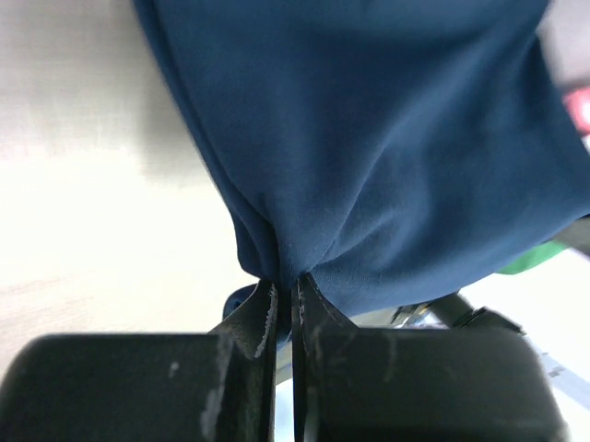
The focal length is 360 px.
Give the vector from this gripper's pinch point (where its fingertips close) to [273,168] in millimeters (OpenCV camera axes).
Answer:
(-7, -43, 12)

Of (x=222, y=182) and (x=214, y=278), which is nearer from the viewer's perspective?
(x=222, y=182)

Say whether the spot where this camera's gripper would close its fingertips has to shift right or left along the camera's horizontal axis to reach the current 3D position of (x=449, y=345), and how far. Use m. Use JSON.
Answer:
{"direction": "right", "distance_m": 0.018}

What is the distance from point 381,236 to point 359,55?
10.6cm

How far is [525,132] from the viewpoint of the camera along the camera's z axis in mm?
249

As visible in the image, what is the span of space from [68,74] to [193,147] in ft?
0.226

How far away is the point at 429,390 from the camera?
0.100ft

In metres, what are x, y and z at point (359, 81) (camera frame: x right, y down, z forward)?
(0.037, -0.082, 0.209)

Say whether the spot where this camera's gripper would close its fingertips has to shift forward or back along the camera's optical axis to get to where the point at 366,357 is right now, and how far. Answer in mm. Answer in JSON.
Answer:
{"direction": "back", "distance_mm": 117}

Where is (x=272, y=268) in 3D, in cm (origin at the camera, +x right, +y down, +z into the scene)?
(-0.9, 1.7, 13.7)

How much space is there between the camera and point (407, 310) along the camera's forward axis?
23.70 inches

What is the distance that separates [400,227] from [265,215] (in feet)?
0.329

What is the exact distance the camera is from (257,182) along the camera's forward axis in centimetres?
15.4

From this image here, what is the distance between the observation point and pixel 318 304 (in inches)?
3.80

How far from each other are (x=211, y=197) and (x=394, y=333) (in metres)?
0.213

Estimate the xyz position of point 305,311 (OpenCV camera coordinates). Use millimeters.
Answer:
(2, 22, 91)

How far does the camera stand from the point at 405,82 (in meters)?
0.219

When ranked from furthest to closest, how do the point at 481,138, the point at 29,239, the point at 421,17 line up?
the point at 481,138 > the point at 421,17 > the point at 29,239

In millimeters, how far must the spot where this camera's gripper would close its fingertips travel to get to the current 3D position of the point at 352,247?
56

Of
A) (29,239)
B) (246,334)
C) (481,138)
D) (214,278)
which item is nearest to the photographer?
(246,334)

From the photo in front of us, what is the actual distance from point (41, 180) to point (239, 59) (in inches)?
4.37

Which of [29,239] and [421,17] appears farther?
[421,17]

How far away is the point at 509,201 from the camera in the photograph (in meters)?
0.231

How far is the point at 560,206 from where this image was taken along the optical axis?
0.740ft

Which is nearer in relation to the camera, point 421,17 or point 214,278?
point 421,17

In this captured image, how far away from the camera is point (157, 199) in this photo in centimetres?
21.3

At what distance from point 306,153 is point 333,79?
5.5 centimetres
